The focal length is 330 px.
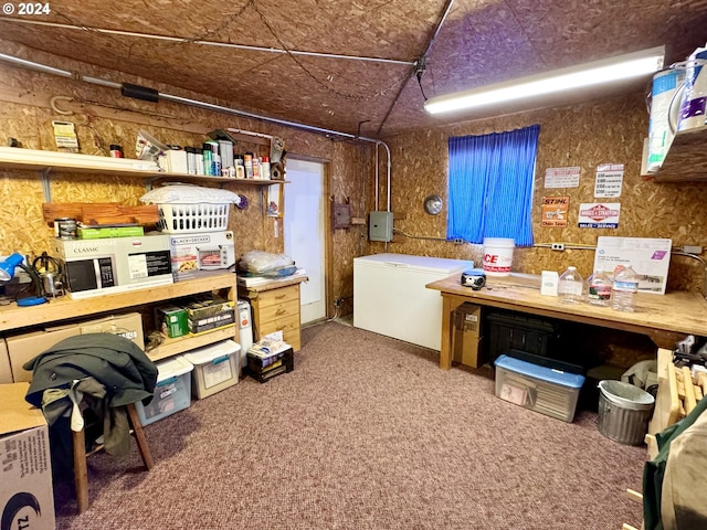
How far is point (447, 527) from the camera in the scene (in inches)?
56.0

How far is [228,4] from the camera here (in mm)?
1500

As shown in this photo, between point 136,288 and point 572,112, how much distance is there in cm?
362

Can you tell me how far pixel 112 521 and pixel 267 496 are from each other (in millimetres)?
668

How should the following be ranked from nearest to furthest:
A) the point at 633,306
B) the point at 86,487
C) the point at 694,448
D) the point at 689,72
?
the point at 694,448, the point at 689,72, the point at 86,487, the point at 633,306

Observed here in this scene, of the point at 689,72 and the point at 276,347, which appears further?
the point at 276,347

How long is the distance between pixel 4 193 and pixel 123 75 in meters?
1.05

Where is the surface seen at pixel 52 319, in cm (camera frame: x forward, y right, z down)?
(172, -159, 29)

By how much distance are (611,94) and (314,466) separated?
3410mm

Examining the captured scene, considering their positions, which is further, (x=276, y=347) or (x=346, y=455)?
(x=276, y=347)

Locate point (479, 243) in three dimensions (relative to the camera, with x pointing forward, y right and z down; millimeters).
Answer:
(3484, 1354, -231)

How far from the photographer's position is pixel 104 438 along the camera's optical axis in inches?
58.9

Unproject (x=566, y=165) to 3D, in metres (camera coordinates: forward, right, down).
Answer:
(2.87, 1.88, -0.88)

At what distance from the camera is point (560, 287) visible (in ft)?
8.24

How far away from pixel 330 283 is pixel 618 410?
287cm

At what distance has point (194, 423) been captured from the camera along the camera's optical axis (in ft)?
6.90

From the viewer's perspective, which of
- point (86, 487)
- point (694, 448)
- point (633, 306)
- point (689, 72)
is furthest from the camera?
point (633, 306)

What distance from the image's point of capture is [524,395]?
2271mm

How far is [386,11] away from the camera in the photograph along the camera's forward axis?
154 cm

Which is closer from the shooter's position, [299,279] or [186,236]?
[186,236]

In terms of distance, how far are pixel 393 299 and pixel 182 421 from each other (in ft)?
6.92

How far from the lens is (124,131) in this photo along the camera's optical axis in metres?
2.28

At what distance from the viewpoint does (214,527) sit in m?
1.42
